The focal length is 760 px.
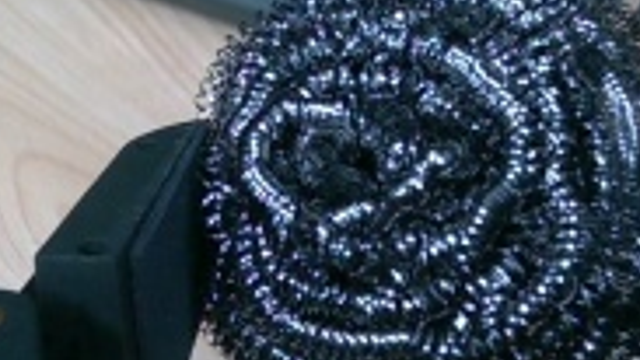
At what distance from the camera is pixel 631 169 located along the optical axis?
0.271 feet

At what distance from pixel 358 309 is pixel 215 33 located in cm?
16.0

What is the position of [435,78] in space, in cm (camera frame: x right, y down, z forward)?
(1.3, -1.2, 8.6)

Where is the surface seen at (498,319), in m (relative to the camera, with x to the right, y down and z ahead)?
(0.019, 0.015, 0.080)

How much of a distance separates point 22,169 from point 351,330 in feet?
0.51

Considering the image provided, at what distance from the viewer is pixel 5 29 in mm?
233

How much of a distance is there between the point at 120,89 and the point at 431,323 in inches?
6.39

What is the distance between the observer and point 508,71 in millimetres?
85

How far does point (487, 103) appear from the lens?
0.276 feet

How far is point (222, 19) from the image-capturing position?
22.6cm

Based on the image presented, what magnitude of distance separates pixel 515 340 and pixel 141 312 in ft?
0.13

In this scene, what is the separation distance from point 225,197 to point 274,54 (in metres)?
0.02

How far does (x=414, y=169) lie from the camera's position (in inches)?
3.32

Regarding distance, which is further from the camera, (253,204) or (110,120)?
(110,120)

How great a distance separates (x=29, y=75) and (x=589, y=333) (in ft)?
0.62

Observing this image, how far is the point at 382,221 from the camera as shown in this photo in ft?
0.28

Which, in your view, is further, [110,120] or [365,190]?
[110,120]

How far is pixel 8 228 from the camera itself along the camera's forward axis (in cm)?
20.6

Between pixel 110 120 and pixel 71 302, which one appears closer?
pixel 71 302

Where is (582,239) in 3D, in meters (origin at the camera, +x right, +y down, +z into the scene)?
(0.028, 0.006, 0.081)

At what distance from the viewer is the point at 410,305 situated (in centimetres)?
8.2
